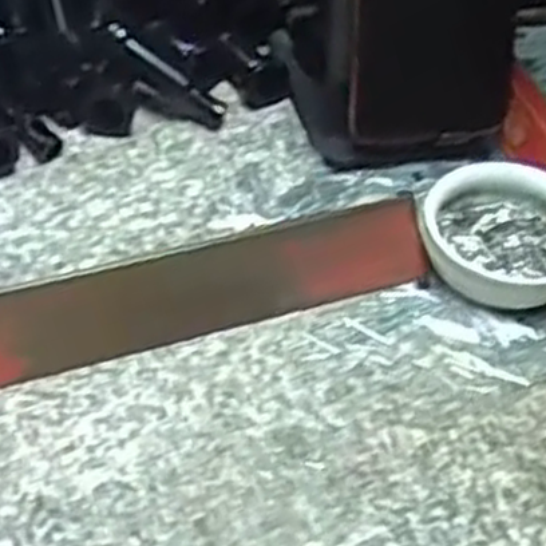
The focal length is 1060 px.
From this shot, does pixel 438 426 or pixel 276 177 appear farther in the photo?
pixel 276 177

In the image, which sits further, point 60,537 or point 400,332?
point 400,332

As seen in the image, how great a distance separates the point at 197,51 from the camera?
0.549 metres

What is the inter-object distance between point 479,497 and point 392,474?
1.30 inches

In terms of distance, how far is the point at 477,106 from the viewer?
0.512 meters

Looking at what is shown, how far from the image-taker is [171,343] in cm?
43.0

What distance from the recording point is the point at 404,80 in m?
0.498

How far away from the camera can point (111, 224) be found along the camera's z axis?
47.5 centimetres

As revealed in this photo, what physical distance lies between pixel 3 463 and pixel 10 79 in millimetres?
208

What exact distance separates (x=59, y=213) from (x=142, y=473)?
0.144 meters

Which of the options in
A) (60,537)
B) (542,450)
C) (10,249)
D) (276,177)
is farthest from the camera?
(276,177)

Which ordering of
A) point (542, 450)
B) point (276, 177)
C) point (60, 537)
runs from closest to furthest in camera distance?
1. point (60, 537)
2. point (542, 450)
3. point (276, 177)

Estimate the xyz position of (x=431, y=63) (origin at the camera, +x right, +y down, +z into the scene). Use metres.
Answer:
(0.073, -0.096, 0.501)

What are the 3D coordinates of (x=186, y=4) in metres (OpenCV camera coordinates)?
(-0.045, -0.138, 0.559)

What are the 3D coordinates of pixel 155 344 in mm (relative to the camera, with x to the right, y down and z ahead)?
(-48, 29, 433)

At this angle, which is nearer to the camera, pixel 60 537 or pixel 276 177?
pixel 60 537

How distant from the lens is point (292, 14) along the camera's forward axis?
1.862ft

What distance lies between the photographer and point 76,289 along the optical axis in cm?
42.2

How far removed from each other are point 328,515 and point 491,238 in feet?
0.523

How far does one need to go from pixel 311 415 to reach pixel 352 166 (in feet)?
0.490

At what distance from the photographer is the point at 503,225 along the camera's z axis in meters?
0.479

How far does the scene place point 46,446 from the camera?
1.277 feet

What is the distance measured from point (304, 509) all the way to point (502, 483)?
0.251ft
